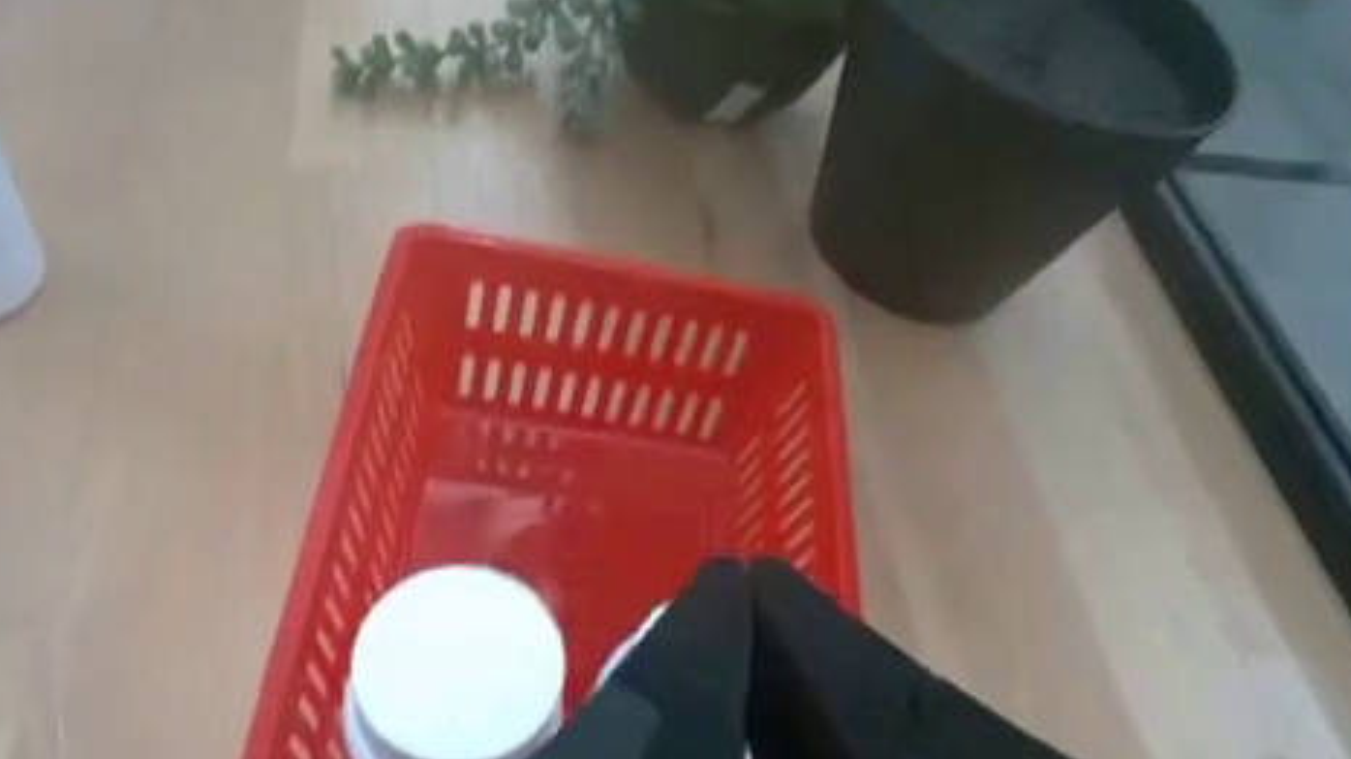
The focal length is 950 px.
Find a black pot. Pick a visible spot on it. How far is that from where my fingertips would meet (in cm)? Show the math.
Where the fingertips would meet: at (740, 630), depth: about 10.9 cm
Black pot: at (971, 170), depth: about 27.5 cm
Ahead = object depth - fingertip depth = 27.5 - 10.9 = 16.6 cm
Right of the fingertips: about 8.4 cm
Down from the fingertips: about -10.6 cm
Straight-line distance = sqrt(ahead^2 + right^2 + down^2) = sqrt(16.6^2 + 8.4^2 + (-10.6)^2) = 21.4 cm
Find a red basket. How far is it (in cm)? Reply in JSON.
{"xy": [588, 431], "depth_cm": 27.6}
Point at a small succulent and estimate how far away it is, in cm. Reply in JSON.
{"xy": [570, 15], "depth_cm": 34.8}
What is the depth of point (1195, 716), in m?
0.271
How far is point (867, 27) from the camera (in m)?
0.274
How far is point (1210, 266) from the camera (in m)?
0.364
